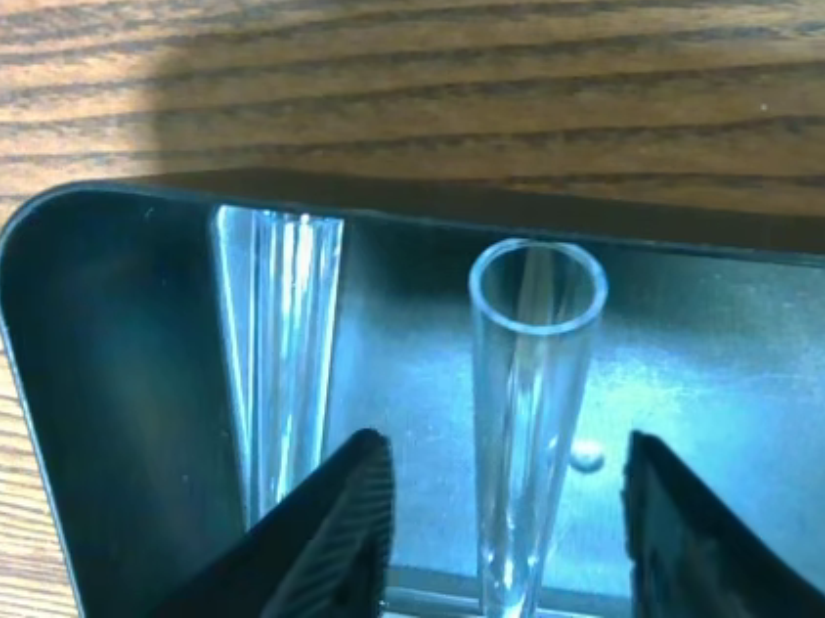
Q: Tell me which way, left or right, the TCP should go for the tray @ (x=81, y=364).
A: Left
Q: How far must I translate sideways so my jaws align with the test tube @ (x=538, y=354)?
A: 4mm right
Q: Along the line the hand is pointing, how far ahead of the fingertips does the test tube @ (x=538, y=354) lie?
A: 35mm
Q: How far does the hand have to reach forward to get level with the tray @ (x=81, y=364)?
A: 12mm
